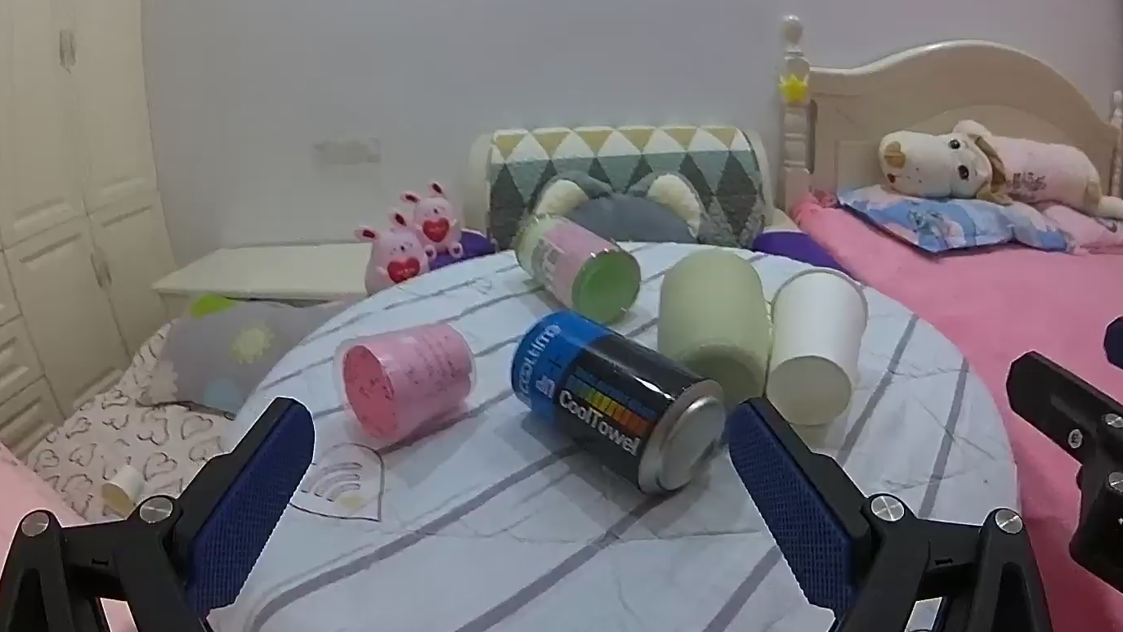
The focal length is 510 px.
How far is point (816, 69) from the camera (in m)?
1.080
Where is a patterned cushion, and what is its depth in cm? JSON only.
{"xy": [717, 159], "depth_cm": 111.2}
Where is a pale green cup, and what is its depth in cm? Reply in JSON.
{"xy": [713, 324], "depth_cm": 26.7}
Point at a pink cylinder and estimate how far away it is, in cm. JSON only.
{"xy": [404, 380], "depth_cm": 25.6}
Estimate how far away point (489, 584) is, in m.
0.177
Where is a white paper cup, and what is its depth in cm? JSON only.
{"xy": [821, 310], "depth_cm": 26.2}
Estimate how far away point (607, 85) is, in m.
1.254
